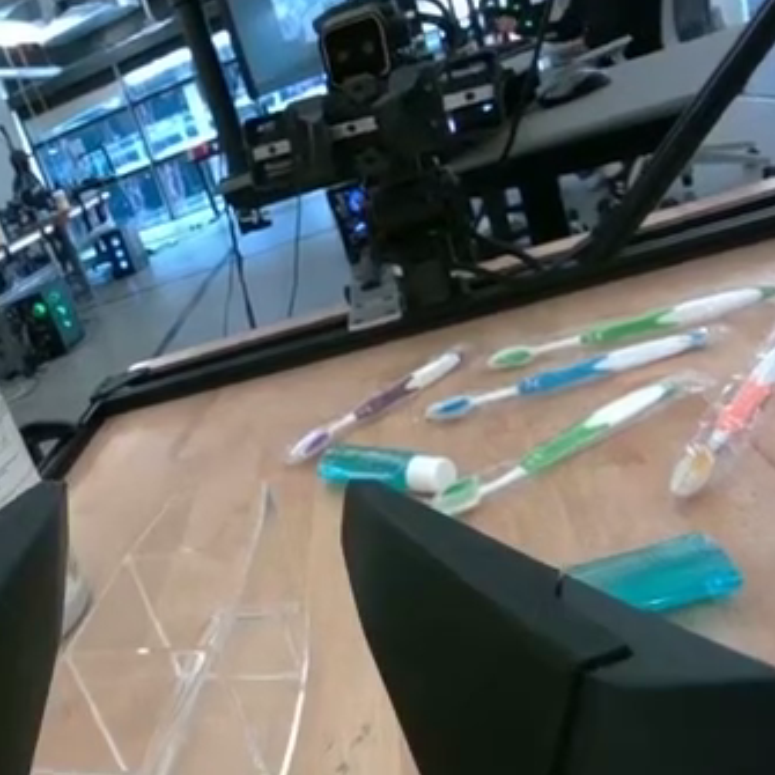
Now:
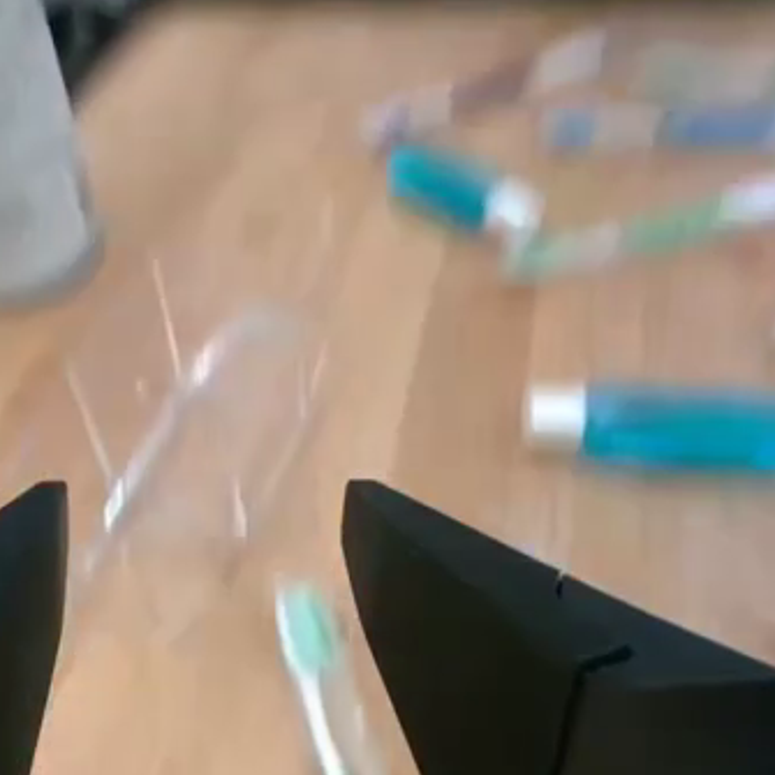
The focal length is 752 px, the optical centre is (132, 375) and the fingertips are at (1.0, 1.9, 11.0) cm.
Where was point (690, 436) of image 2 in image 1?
[649, 588]
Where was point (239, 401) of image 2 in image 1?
[242, 682]
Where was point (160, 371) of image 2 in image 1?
[164, 676]
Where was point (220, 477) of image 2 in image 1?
[242, 752]
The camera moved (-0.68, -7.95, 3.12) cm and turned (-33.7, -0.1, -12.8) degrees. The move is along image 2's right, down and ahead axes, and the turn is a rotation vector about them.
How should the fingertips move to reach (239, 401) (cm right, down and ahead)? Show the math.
In image 1: (242, 682)
Lens distortion: small
Without the rotation = (242, 682) rotated by (33.7, 0.1, 12.8) degrees = (219, 242)
Disparity in y = 242 - 401 = -159 px
Pixels from centre = 242 - 375 = -133 px
Depth = (focal length × move down - pixels from centre × move ahead) / disparity = (752 × (-7.95) - (-133) × 3.12) / (-159) = (-5978.4 - (-414.96)) / (-159) = -5563.44 / (-159) = 35.0 cm
Right of the camera = (x - centre x) × depth / focal length = (239 - 132) × 35.0 / 752 = 5.0 cm
Down from the camera = (y - centre y) × depth / focal length = (401 - 375) × 35.0 / 752 = 1.2 cm
From the fingertips = (right, down, depth) - fingertips = (5.0, 1.2, 35.0) - (1.0, 1.9, 11.0) = (4.0, -0.7, 24.0) cm
Between the fingers? no
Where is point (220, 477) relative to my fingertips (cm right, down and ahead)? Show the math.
In image 1: (242, 752)
Lens distortion: small
Without the rotation = (242, 752) rotated by (33.7, 0.1, 12.8) degrees = (202, 298)
Disparity in y = 298 - 477 = -179 px
Pixels from centre = 298 - 375 = -77 px
Depth = (focal length × move down - pixels from centre × move ahead) / disparity = (752 × (-7.95) - (-77) × 3.12) / (-179) = (-5978.4 - (-240.24)) / (-179) = -5738.16 / (-179) = 32.1 cm
Right of the camera = (x - centre x) × depth / focal length = (220 - 132) × 32.1 / 752 = 3.8 cm
Down from the camera = (y - centre y) × depth / focal length = (477 - 375) × 32.1 / 752 = 4.4 cm
From the fingertips = (right, down, depth) - fingertips = (3.8, 4.4, 32.1) - (1.0, 1.9, 11.0) = (2.8, 2.5, 21.1) cm
Between the fingers? no
